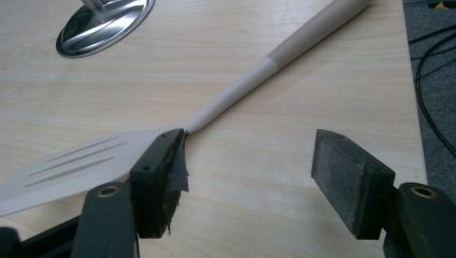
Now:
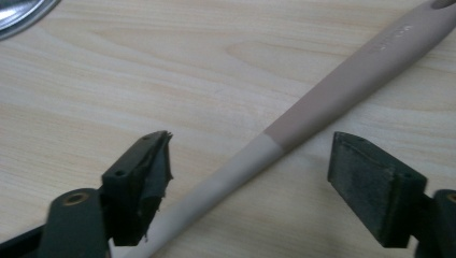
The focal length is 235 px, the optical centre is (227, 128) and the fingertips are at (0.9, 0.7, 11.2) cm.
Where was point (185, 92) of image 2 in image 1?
[214, 56]
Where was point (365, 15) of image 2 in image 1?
out of view
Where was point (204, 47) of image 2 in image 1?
[226, 32]
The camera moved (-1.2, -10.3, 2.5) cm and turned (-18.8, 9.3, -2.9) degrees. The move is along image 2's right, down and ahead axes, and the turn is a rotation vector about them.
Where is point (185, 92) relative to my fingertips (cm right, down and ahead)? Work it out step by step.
Match in image 1: (214, 56)
Lens distortion: small
With the camera's turn undone = (214, 56) rotated by (18.8, -9.3, 2.9) degrees = (175, -47)
Parallax in y = -47 − 92 = -139 px
Pixels from centre = -47 − 128 = -175 px
Depth = (focal length × move down − pixels from centre × move ahead) ÷ parallax = (235 × (-10.3) − (-175) × 2.5) ÷ (-139) = (-2420.5 − (-437.5)) ÷ (-139) = -1983 ÷ (-139) = 14.3 cm
Right of the camera = (x − centre x) × depth ÷ focal length = (185 − 227) × 14.3 ÷ 235 = -2.6 cm
Down from the camera = (y − centre y) × depth ÷ focal length = (92 − 128) × 14.3 ÷ 235 = -2.2 cm
Offset = (right, down, depth) − fingertips = (-2.6, -2.2, 14.3) − (0.9, 0.7, 11.2) = (-3.5, -2.9, 3.1) cm
Is that point where the fingertips would close? no
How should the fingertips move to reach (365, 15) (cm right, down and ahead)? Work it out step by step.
Match in image 1: out of view, so can't triangulate
Estimated depth ≈ 14.0 cm
Right of the camera = (x − centre x) × depth ÷ focal length = (365 − 227) × 14.0 ÷ 235 = 8.2 cm
Down from the camera = (y − centre y) × depth ÷ focal length = (15 − 128) × 14.0 ÷ 235 = -6.7 cm
Offset = (right, down, depth) − fingertips = (8.2, -6.7, 14.0) − (0.9, 0.7, 11.2) = (7.3, -7.4, 2.8) cm
Is that point where the fingertips would close? no
